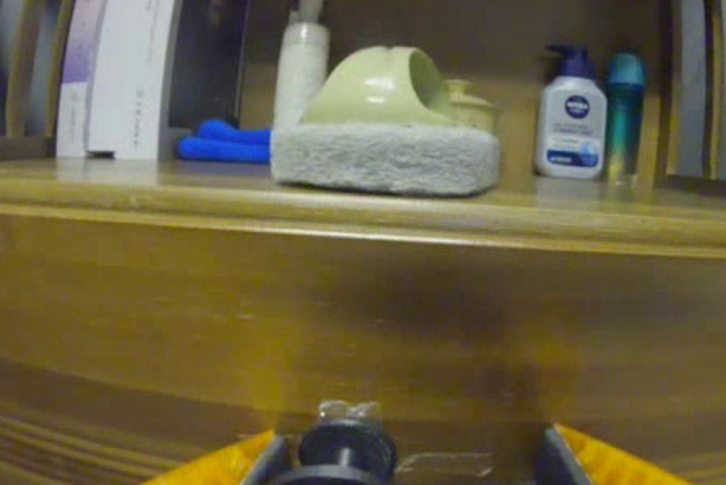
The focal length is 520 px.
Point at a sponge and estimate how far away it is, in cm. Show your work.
Location: (354, 156)
Edges: (270, 154), (497, 162)
Size in the image = √((497 − 270)² + (162 − 154)²) = 227 px
True size ≈ 7.3 cm
Distance from the camera = focal length × true size / size in the image = 520 × 7.3 / 227 = 16.7 cm
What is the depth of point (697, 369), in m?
0.143
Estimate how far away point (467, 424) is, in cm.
14.3
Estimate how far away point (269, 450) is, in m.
0.126
